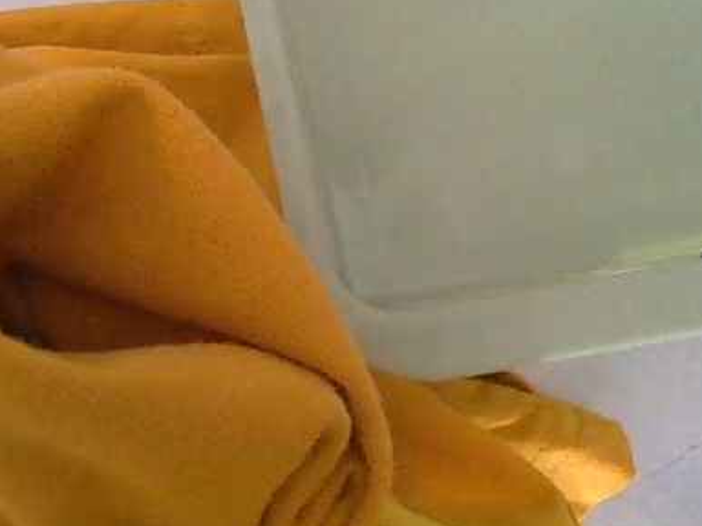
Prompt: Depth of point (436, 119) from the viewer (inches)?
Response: Maybe 7.8 in.

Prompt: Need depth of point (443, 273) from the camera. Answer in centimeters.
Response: About 19.5 cm.

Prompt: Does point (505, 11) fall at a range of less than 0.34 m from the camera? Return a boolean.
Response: true

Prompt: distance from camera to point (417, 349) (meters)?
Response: It's about 0.109 m away.

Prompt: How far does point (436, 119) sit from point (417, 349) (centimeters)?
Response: ~10.5 cm

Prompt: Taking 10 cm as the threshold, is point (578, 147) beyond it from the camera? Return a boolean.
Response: true

